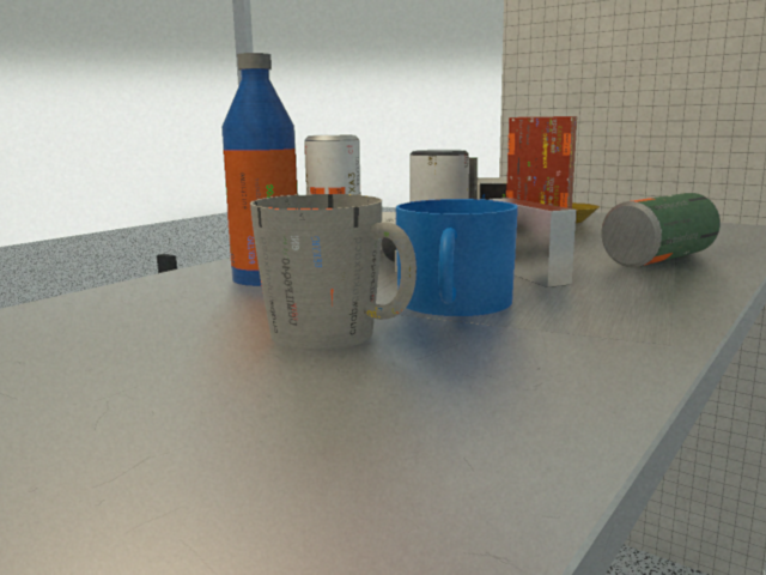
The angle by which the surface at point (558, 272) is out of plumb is 0°.
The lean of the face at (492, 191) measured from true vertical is 0°.
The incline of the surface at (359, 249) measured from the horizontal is 85°.
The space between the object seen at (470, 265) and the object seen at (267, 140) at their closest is 11 centimeters.
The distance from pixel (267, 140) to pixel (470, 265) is 22 centimeters.
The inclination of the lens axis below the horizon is 14°.
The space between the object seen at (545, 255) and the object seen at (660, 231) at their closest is 8 centimeters.
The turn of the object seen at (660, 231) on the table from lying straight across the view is 37°.
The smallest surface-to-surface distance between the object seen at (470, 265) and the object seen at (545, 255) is 4 centimeters.
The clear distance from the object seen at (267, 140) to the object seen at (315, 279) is 11 centimeters.
